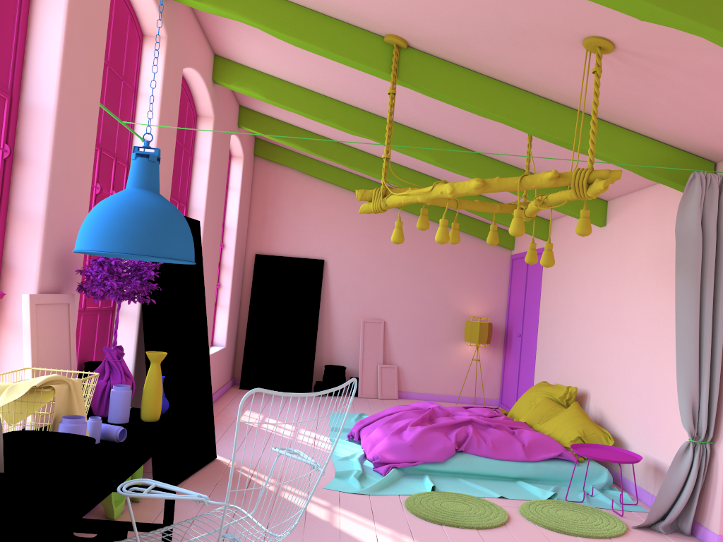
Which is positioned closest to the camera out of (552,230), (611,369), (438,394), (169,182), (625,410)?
(169,182)

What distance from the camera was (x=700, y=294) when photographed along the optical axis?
4728 mm

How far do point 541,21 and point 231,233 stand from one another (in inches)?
252

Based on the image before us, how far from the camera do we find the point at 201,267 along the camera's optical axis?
19.2ft

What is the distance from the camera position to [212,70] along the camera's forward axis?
6.81 meters

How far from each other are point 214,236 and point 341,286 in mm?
3188

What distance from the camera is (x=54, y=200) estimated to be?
3349 millimetres

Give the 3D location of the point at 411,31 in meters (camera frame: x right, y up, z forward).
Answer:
(0.37, 1.83, 4.65)

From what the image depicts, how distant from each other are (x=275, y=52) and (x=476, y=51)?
92.2 inches

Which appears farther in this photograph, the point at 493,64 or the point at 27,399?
the point at 493,64

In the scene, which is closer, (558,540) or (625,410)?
(558,540)

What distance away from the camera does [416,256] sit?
1059 centimetres

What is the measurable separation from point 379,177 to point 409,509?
506 cm

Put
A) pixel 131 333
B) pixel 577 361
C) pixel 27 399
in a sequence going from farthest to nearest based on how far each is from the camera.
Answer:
pixel 577 361, pixel 131 333, pixel 27 399

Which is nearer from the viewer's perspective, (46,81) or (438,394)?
(46,81)

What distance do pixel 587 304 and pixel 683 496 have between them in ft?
9.53

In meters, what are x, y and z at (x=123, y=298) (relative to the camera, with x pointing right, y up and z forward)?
(-1.34, -0.11, 3.52)

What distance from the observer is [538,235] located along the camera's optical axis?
8.80 metres

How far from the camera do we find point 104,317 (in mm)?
4868

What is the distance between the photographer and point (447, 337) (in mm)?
10581

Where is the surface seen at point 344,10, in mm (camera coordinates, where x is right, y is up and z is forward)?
(-130, 2012, 4699)

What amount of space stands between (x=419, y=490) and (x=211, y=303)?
3.81 m

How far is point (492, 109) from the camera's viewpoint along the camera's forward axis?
16.2 ft
